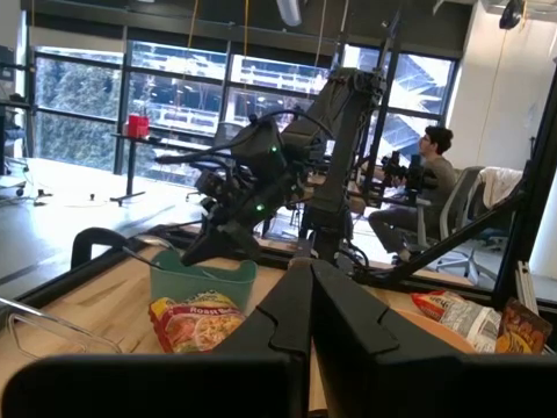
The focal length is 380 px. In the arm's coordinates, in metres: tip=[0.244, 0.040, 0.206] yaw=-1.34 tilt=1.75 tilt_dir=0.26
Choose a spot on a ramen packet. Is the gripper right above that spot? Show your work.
Ramen packet: at (196, 323)
Spot straight below the gripper: below the picture
Error right in the picture ≈ -0.078 m
Error up in the picture ≈ 0.288 m
Picture right, in the arm's axes = (cos(yaw), sin(yaw)) = (cos(-1.34), sin(-1.34)) = (0.229, -0.973)
Picture up, in the arm's axes = (-sin(yaw), cos(yaw)) = (0.973, 0.229)
Move = error right × picture right + error up × picture up = -0.078 × (0.229, -0.973) + 0.288 × (0.973, 0.229) = (0.262, 0.142) m
Goal = tip + move = (0.244, 0.040) + (0.262, 0.142) = (0.506, 0.182) m
Distance to move = √(0.262² + 0.142²) = 0.298 m
Lined up (within 0.02 m)? 0.298 ≥ 0.02, so no
